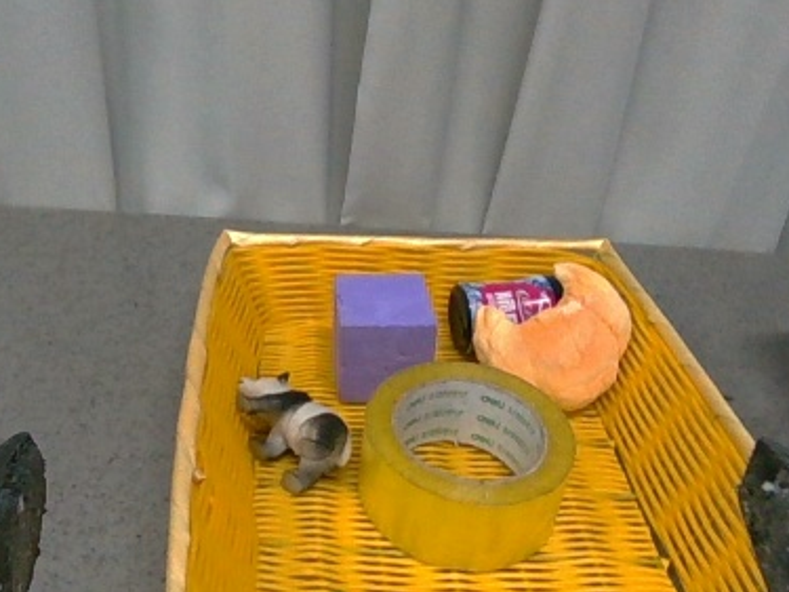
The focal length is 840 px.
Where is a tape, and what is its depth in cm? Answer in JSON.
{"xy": [478, 525], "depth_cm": 40.4}
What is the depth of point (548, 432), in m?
0.440
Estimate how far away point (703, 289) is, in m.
0.685
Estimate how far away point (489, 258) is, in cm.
59.9
